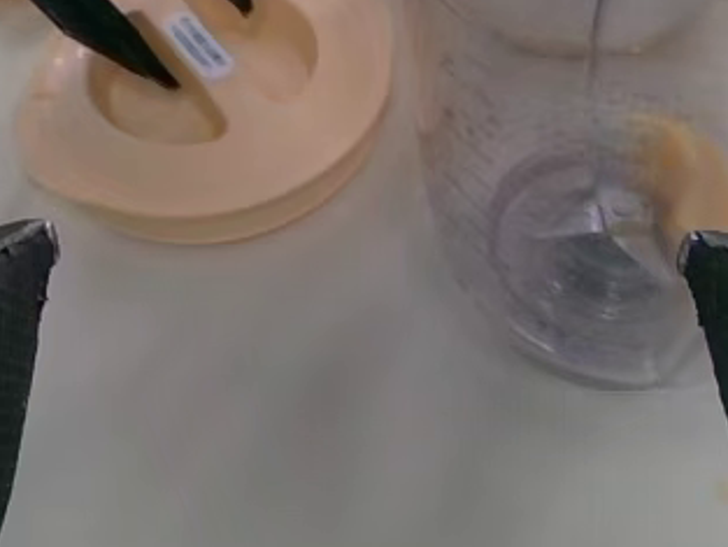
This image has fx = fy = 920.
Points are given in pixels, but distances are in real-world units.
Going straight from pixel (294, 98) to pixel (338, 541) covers 0.13 m.
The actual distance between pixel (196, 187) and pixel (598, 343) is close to 0.12 m.
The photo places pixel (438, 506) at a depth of 0.23 m.
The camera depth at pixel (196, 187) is 0.27 m.
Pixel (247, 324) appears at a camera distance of 0.27 m.
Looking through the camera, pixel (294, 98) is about 0.29 m away.
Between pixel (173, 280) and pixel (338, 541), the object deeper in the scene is pixel (173, 280).
